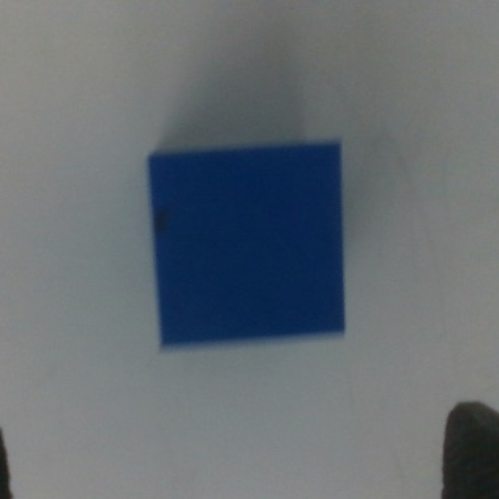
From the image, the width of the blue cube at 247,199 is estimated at 5 centimeters.
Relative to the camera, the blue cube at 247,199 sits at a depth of 18 centimeters.
